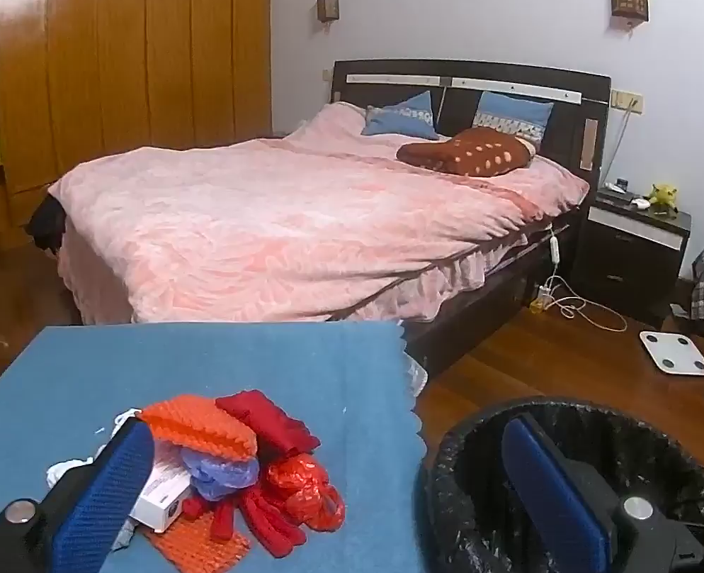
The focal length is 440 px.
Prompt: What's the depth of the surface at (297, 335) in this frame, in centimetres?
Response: The surface at (297, 335) sits about 62.5 centimetres away.

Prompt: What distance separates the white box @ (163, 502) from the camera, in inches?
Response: 11.4 inches, roughly.

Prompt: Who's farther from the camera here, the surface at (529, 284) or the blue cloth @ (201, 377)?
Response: That would be the surface at (529, 284).

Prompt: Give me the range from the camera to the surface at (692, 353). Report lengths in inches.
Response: I'd estimate 53.6 inches.

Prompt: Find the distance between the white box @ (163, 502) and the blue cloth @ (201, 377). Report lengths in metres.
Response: Estimated: 0.245 metres.

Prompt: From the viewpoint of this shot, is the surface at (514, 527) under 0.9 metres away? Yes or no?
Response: Yes.

